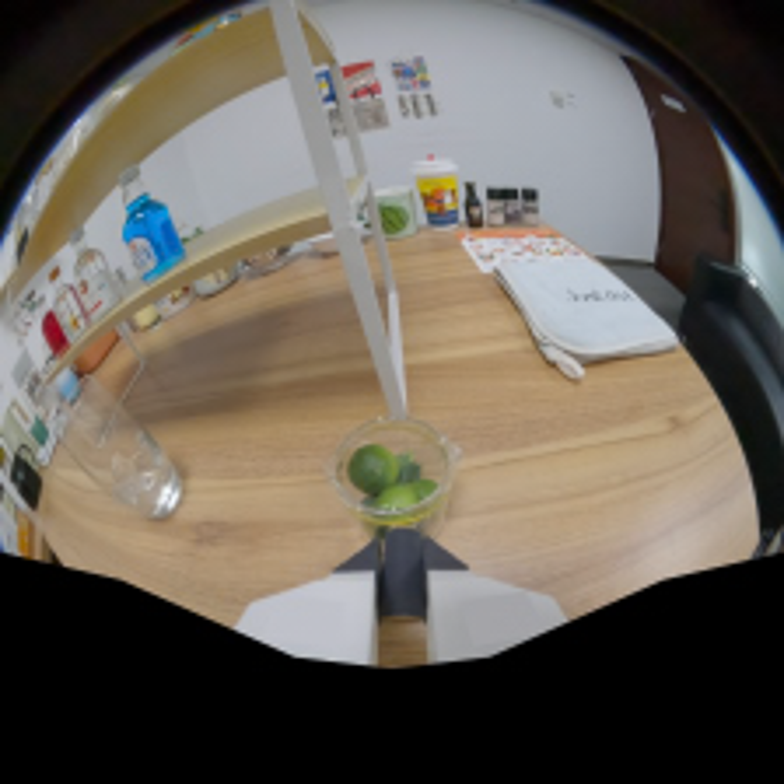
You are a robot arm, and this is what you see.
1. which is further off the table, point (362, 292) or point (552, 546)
point (362, 292)
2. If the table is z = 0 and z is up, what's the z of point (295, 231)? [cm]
15.4 cm
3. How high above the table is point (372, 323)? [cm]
9.2 cm
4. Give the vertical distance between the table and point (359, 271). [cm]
12.5 cm
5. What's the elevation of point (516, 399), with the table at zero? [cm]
0.0 cm
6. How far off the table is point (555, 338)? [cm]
2.0 cm
